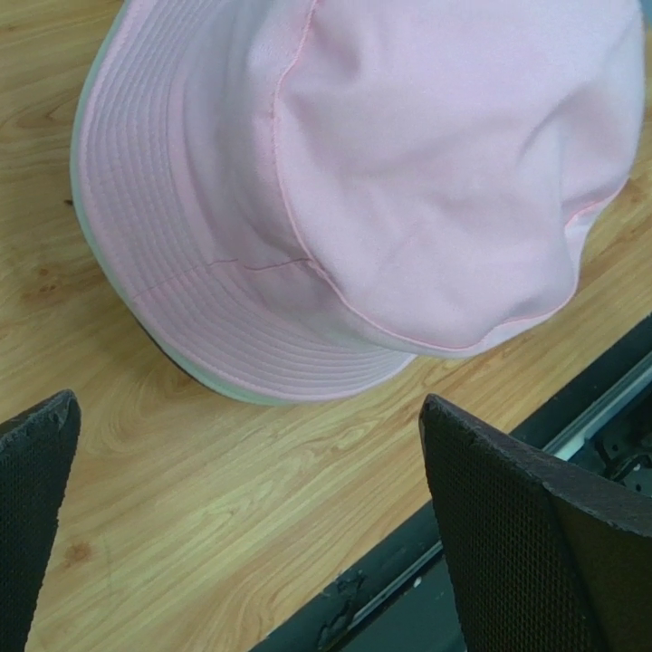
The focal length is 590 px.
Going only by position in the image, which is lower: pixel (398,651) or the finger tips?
Pixel (398,651).
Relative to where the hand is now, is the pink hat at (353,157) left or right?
Right.
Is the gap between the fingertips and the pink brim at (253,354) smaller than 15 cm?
Yes.
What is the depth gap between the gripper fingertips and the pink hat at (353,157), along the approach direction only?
About 8.4 cm.
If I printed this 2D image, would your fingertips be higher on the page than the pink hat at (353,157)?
No.
